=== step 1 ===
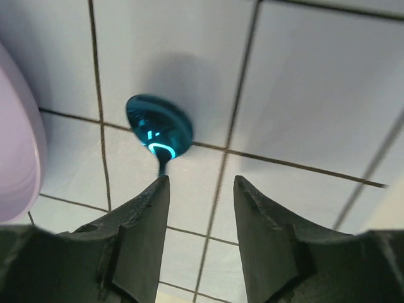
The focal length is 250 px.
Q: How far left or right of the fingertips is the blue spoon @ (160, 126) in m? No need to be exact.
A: left 0.02
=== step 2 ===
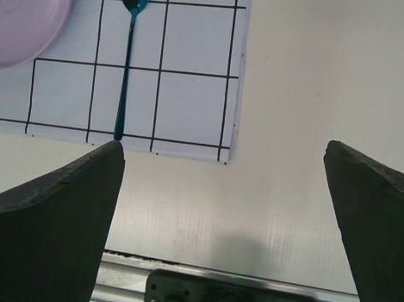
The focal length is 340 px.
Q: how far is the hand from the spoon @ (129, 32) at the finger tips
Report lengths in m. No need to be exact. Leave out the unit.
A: 0.30
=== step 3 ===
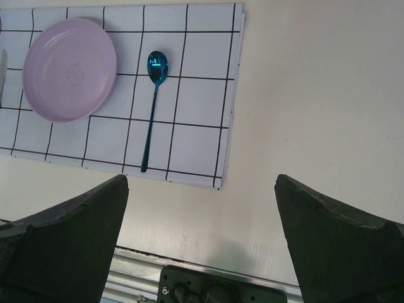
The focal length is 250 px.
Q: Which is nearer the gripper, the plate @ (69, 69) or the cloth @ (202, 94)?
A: cloth
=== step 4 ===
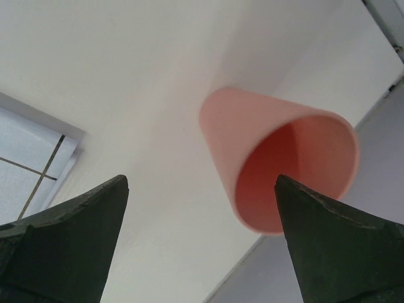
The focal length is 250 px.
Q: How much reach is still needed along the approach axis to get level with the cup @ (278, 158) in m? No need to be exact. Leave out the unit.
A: 0.05
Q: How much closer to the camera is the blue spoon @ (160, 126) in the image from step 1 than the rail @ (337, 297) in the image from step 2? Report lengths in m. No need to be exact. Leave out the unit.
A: 0.24
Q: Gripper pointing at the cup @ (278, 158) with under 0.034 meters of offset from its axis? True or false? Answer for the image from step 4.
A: false
